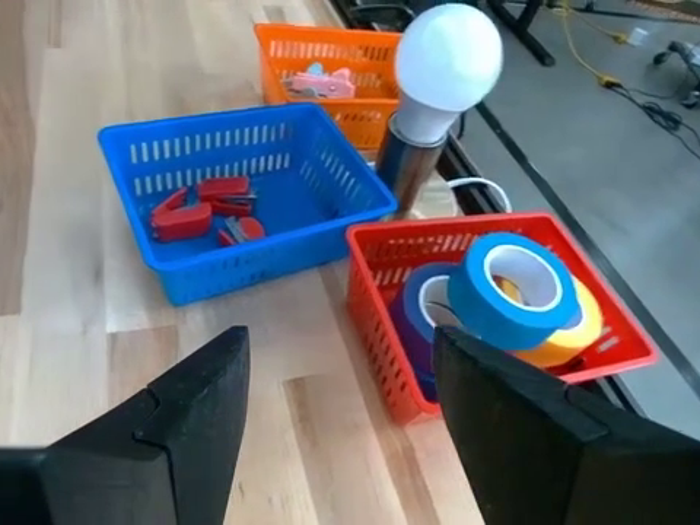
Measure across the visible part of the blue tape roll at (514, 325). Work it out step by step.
True span ≈ 6.0 cm
Edge pixels: (472, 242), (547, 337)
Apparent span = sqrt((547 - 472)^2 + (337 - 242)^2) = 121 px
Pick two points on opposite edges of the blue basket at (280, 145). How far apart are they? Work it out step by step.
True span ≈ 11.7 cm
Edge pixels: (229, 111), (278, 275)
Apparent span = sqrt((278 - 229)^2 + (275 - 111)^2) = 171 px
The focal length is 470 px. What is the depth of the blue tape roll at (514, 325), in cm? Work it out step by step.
Distance from the camera = focal length * true span / apparent span = 470 * 6.0 / 121 = 23.3 cm
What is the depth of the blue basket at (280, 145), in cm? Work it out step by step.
Distance from the camera = focal length * true span / apparent span = 470 * 11.7 / 171 = 32.2 cm
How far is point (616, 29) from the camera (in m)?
3.37
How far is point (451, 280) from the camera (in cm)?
25.9
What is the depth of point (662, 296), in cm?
169.1
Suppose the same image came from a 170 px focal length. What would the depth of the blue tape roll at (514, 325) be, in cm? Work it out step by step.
Distance from the camera = focal length * true span / apparent span = 170 * 6.0 / 121 = 8.4 cm
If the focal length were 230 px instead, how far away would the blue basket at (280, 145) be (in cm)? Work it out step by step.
Distance from the camera = focal length * true span / apparent span = 230 * 11.7 / 171 = 15.7 cm
